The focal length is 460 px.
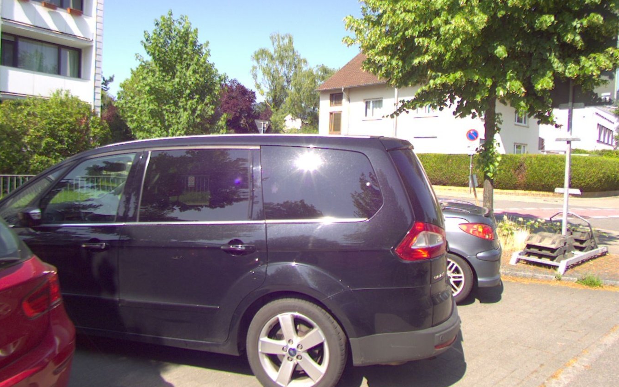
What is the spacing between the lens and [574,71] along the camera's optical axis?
6.84 m

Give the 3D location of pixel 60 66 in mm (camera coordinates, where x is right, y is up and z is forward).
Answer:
(-10797, 5259, 18671)

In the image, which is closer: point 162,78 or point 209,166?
point 209,166

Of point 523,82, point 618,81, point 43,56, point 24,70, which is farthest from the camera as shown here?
point 43,56

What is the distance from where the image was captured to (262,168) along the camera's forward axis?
10.3 feet

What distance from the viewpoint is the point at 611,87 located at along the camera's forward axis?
23.4 ft

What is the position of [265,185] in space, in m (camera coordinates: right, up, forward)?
(-0.30, 0.05, 3.04)

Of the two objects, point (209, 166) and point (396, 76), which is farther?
point (396, 76)

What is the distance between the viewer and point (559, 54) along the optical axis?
7113 mm

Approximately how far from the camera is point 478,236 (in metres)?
5.92

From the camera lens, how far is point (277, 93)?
53.8m

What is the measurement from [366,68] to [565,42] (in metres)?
3.25

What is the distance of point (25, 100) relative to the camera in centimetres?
1406

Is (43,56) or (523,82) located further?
(43,56)

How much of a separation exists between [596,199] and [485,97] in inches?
687

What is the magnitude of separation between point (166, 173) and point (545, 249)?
5800 millimetres

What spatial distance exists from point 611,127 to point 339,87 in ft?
114

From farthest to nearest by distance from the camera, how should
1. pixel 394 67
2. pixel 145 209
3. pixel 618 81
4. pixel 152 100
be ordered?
pixel 152 100 → pixel 394 67 → pixel 618 81 → pixel 145 209

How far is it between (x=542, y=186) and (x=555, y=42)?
665 inches

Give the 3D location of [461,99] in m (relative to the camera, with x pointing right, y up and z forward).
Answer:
(2.65, 1.59, 8.20)

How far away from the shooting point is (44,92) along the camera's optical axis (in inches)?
678

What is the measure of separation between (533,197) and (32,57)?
884 inches

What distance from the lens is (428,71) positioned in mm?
9162
